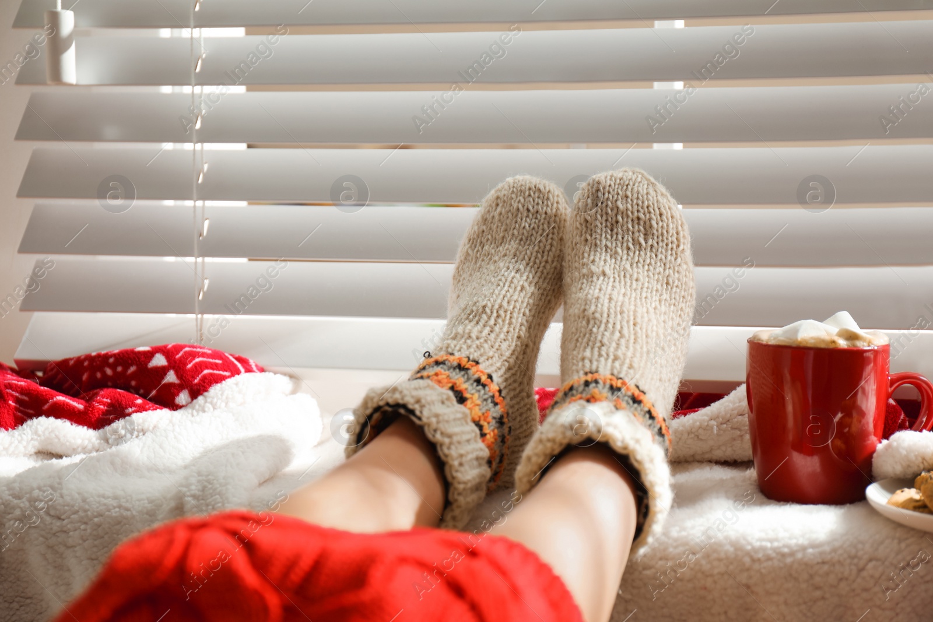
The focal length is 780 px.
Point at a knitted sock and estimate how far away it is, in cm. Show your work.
Location: (620, 334)
Edges: (631, 172), (634, 550)
Size in pixels = √((634 - 631)² + (550 - 172)²) = 378 px
True size ≈ 25.0 cm
Distance from the camera = focal length · true size / size in pixels = 780 · 25.0 / 378 = 51.6 cm
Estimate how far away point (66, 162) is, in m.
0.646
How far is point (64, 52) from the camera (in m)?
0.612
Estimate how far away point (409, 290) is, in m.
0.629
